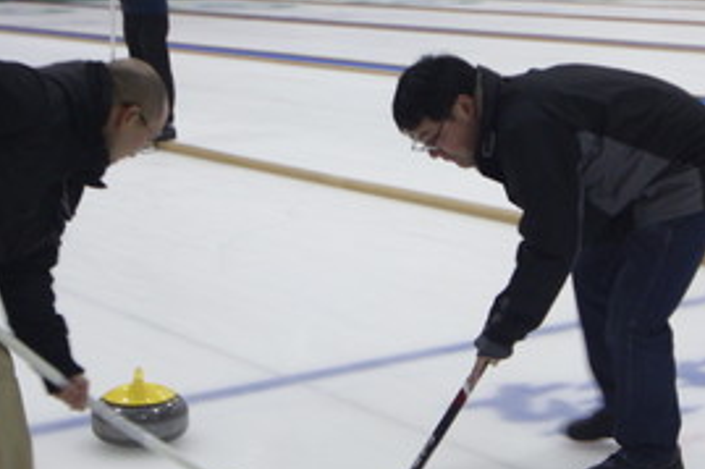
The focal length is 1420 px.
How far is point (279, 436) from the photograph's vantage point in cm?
428

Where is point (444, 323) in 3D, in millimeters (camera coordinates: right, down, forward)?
(357, 347, 5507)

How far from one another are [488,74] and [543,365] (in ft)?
6.13

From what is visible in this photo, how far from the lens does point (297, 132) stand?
34.5 ft

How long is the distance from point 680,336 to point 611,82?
1.99 meters

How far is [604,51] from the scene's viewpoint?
1669 centimetres

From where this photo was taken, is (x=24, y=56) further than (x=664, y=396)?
Yes

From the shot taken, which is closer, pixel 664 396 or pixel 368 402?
pixel 664 396

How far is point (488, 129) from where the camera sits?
336cm

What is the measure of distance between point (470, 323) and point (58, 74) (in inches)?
108

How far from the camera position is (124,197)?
26.7 feet

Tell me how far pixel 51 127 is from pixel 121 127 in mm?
149

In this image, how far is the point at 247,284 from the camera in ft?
20.2

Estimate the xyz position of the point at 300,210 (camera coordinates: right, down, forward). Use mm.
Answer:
(-282, -126, 7719)

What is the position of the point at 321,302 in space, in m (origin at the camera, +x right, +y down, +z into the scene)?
(-0.13, 0.28, 5.83)

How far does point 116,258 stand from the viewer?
6.66 meters

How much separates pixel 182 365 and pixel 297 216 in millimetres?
2672

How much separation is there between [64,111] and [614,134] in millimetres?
1351

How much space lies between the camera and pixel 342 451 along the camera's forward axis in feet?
13.6

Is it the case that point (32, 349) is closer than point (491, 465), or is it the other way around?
point (32, 349)

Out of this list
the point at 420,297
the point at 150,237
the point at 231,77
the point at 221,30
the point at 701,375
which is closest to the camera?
the point at 701,375

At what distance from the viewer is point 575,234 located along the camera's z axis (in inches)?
132

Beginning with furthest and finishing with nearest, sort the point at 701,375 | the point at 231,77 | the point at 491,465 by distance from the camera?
the point at 231,77 > the point at 701,375 > the point at 491,465
